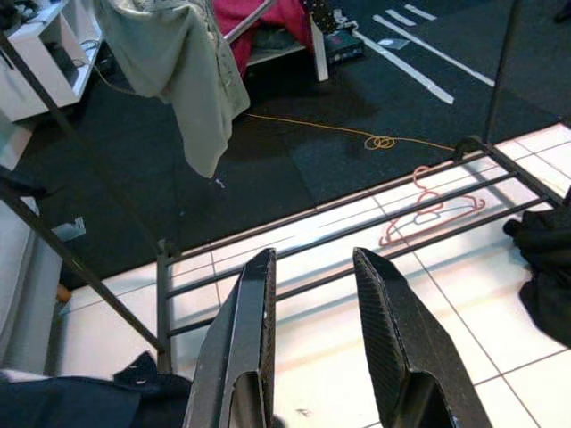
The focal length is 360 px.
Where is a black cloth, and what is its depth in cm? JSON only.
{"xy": [542, 235], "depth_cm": 85.3}
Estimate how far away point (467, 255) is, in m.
0.97
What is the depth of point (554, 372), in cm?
74.9
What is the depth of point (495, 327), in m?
0.83
